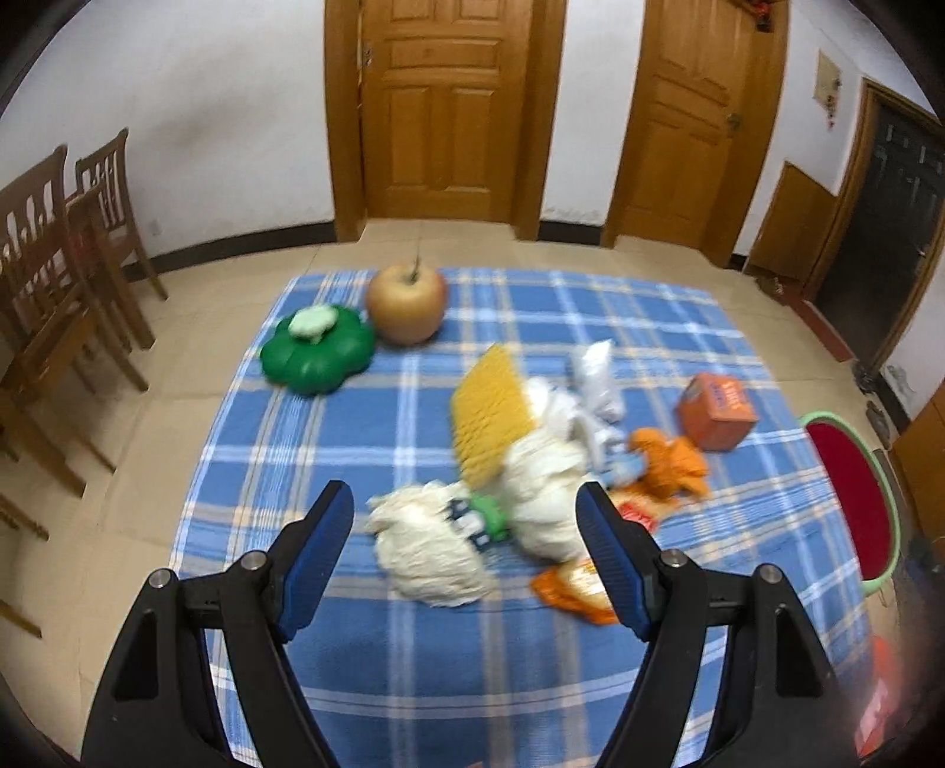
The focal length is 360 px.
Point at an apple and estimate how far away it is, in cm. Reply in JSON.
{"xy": [406, 311], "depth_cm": 26.7}
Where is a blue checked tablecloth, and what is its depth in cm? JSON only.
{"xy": [378, 449], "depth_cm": 23.2}
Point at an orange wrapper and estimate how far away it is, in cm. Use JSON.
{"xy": [671, 464], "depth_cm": 19.9}
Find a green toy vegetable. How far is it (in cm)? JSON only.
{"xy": [319, 355], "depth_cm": 25.4}
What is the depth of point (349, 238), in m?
1.618
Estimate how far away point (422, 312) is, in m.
0.271
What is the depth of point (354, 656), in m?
0.142
